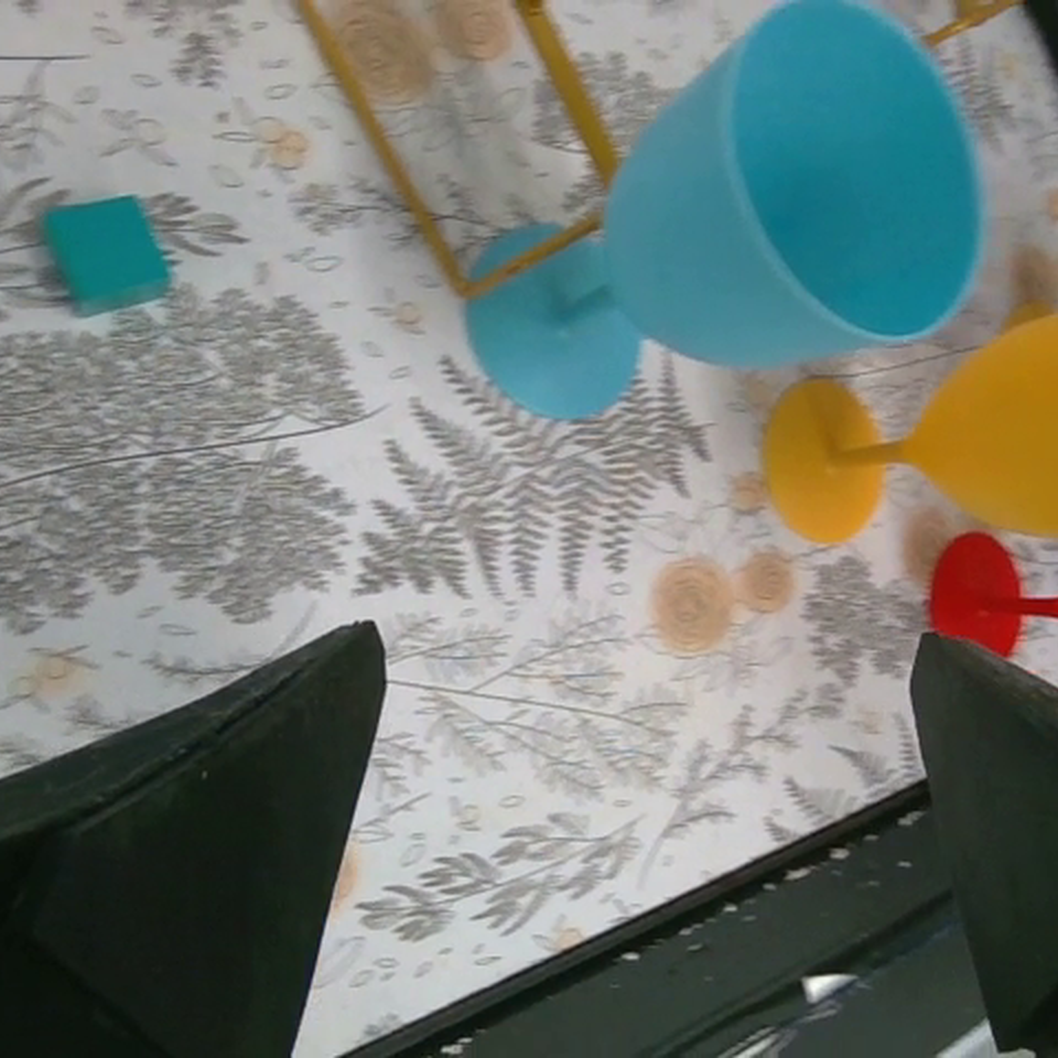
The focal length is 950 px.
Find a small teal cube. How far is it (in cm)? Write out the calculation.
Pixel: (109, 254)
Edges: (59, 268), (153, 237)
Span in pixels = √((153 − 59)² + (268 − 237)²) = 99 px
Real span ≈ 2.6 cm
Depth = focal length × real span / span in pixels = 950 × 2.6 / 99 = 24.9 cm
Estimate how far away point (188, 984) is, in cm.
9.0
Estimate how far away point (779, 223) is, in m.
0.289
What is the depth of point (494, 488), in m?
0.348
